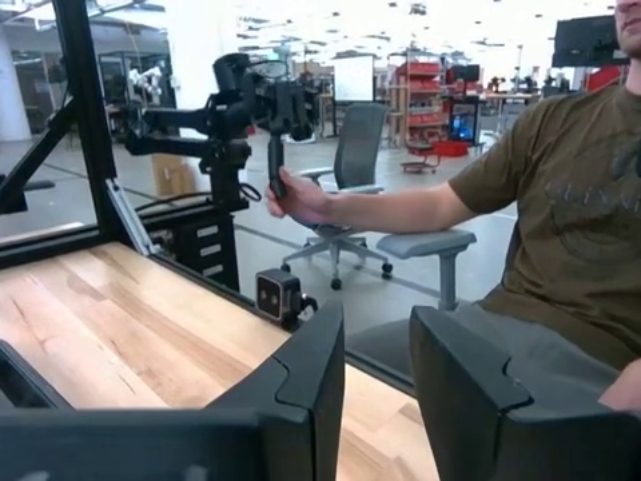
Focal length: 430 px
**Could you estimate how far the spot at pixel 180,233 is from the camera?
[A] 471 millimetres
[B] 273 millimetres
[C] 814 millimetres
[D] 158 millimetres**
C

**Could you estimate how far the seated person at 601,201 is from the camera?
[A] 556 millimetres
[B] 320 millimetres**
A

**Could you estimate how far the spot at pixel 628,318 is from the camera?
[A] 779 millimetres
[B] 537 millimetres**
B

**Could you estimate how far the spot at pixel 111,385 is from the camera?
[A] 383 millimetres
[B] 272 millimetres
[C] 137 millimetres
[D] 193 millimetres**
A

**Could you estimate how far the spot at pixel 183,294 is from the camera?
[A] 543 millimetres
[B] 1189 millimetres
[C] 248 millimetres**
A

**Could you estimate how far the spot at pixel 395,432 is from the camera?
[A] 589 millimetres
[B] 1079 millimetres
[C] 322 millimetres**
C

